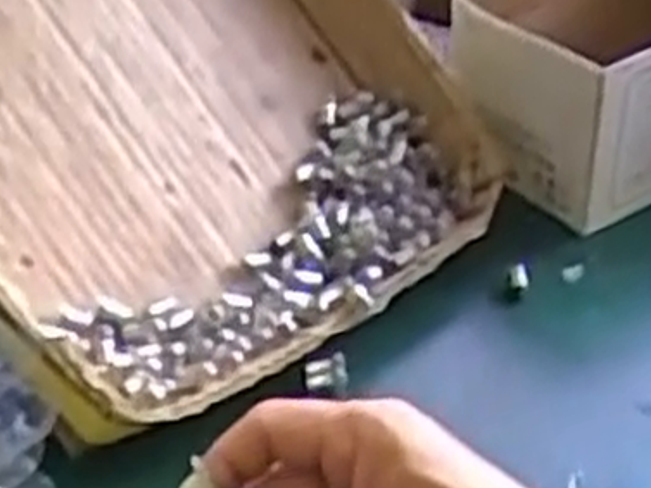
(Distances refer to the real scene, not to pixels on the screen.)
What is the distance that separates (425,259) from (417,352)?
0.053 meters

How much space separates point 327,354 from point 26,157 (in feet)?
0.534

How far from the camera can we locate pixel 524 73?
687mm

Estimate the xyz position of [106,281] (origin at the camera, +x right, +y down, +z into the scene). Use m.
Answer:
(-0.098, 0.017, 0.595)

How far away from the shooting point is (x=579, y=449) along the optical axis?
56.3 centimetres

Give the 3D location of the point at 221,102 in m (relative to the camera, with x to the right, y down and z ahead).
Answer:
(-0.053, -0.072, 0.692)

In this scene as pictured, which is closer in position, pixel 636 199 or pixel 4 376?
pixel 4 376

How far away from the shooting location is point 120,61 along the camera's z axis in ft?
2.157

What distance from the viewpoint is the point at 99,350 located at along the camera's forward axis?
0.566 m

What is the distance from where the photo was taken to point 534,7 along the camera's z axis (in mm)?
766

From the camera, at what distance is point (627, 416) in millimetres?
582

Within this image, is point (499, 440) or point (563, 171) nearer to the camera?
point (499, 440)

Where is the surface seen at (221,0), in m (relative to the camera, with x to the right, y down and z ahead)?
(-0.054, -0.127, 0.711)

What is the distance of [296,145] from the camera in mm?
706

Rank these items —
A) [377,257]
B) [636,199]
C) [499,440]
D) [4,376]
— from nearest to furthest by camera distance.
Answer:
[4,376] < [499,440] < [377,257] < [636,199]

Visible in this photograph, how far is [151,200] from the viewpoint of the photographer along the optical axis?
24.77 inches

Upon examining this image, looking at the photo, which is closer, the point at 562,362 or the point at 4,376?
the point at 4,376

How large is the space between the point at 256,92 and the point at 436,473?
316 mm

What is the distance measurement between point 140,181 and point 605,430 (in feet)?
0.794

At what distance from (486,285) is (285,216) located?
0.341 ft

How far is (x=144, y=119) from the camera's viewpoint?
64.9cm

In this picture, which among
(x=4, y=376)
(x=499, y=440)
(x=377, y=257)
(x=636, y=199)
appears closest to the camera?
(x=4, y=376)

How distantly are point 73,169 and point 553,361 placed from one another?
0.782ft
